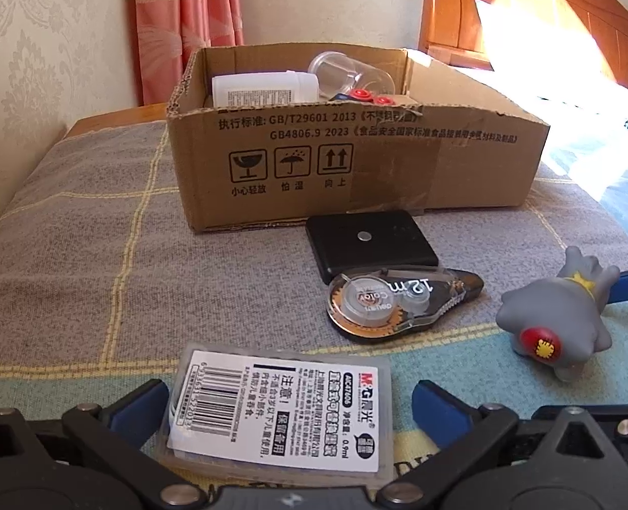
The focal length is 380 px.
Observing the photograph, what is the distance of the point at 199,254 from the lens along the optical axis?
208mm

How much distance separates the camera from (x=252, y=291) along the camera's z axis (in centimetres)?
18.9

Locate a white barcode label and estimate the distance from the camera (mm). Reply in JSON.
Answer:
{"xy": [280, 411], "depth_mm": 133}

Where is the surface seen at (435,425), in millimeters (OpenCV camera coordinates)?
(44, 59, 118)

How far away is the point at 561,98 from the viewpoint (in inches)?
45.53

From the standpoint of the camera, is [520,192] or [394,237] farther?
[520,192]

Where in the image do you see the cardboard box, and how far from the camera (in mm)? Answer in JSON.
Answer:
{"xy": [346, 172], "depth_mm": 216}

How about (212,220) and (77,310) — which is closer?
(77,310)

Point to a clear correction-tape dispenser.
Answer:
(392,303)

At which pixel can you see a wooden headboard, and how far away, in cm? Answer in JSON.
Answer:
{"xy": [549, 19], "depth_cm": 112.4}

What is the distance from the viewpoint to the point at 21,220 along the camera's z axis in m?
0.22

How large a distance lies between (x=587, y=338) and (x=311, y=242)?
15.5 cm

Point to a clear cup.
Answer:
(352, 72)

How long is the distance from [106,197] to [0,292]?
10.7 centimetres

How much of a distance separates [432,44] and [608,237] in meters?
1.18

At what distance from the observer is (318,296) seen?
0.625ft

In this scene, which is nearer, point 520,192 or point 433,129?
point 433,129

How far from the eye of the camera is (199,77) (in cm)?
31.9

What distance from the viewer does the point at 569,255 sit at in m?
0.17

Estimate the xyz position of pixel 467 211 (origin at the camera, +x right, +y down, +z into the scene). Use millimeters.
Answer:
(113, -34, 260)

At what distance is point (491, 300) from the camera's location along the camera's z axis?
19.6 cm

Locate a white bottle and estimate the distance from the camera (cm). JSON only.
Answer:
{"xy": [262, 88], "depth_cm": 27.3}

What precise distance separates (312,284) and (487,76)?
1289mm
